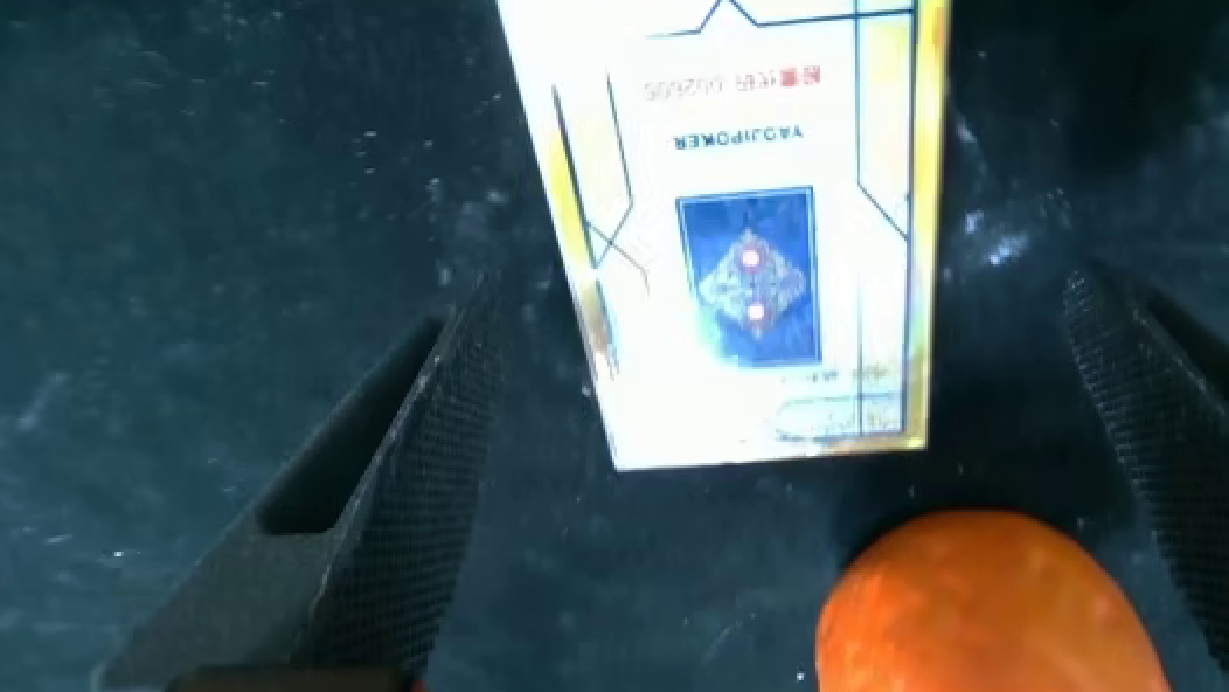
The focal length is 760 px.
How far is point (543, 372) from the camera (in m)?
0.154
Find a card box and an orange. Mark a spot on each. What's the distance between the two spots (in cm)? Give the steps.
Card box: pixel (737, 211), depth ~ 11.6 cm
Orange: pixel (991, 625), depth ~ 13.6 cm
Offset in the image plane ~ 8.6 cm
Depth offset = 13.6 - 11.6 = 2.0 cm
Total distance = sqrt(offset in the image plane**2 + depth offset**2) = sqrt(8.6**2 + 2.0**2) = 8.8 cm
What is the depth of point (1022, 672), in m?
0.130
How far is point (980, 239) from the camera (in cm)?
13.7
